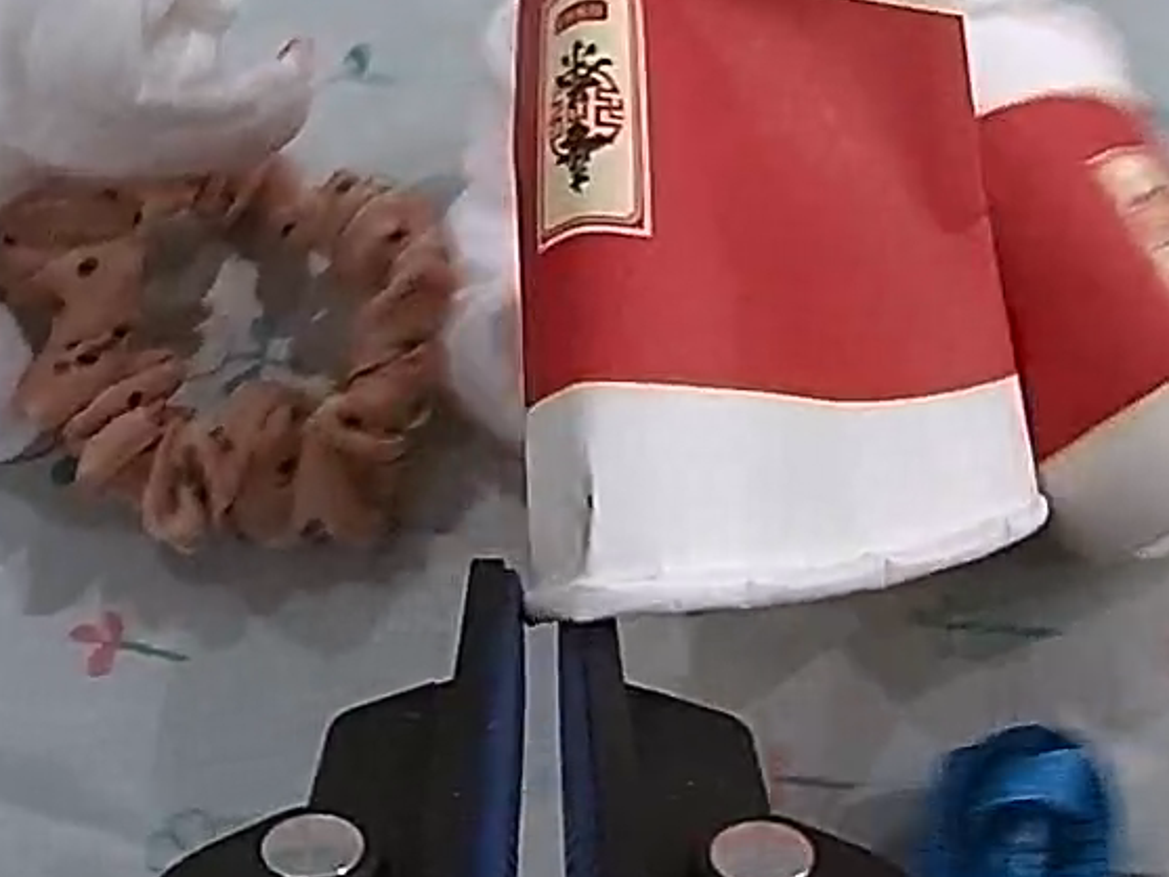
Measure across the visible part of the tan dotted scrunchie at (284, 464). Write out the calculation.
Real size ≈ 5.9 cm
Edges: (33, 366), (437, 346)
Apparent size = √((437 − 33)² + (366 − 346)²) = 404 px
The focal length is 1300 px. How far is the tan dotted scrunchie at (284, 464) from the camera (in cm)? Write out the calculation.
Distance = focal length × real size / apparent size = 1300 × 5.9 / 404 = 19.0 cm
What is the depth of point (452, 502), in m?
0.194
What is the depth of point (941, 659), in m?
0.185
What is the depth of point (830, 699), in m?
0.180
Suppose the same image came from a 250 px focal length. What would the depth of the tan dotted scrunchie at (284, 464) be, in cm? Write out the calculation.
Distance = focal length × real size / apparent size = 250 × 5.9 / 404 = 3.7 cm
